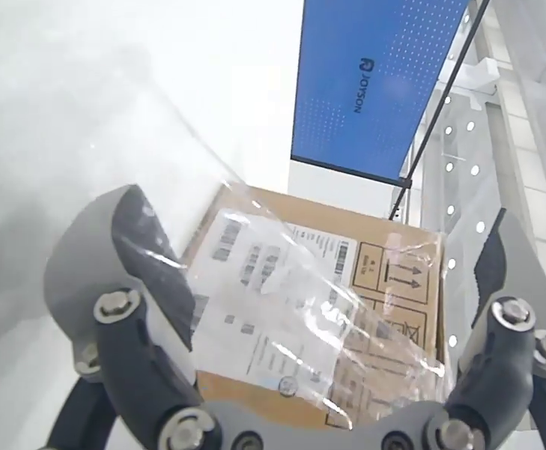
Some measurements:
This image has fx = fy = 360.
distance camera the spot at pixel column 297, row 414 18.5 centimeters
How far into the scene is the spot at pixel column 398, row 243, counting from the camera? 23.9 centimeters
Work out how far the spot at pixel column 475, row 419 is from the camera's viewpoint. 6.3 centimeters
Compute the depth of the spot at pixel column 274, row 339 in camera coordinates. 20.5 centimeters
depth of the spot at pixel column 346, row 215 25.8 centimeters
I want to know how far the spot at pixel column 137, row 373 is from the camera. 7.6 centimeters
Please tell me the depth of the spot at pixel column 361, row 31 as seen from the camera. 188.3 centimeters
